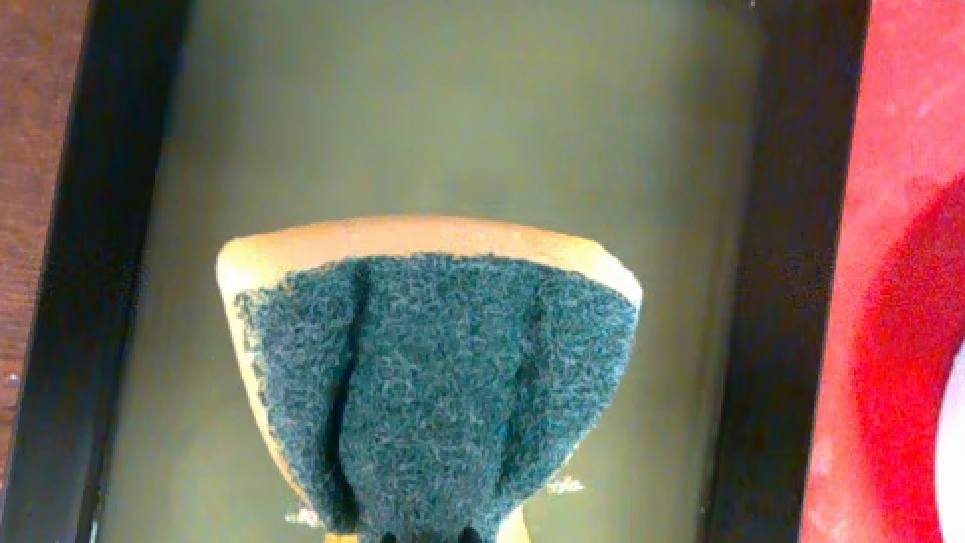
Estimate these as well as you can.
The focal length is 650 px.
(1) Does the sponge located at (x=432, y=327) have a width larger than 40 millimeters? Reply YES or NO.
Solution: YES
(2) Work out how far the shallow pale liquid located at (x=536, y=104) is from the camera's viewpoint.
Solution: 195 millimeters
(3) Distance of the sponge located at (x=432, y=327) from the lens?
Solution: 85 millimeters
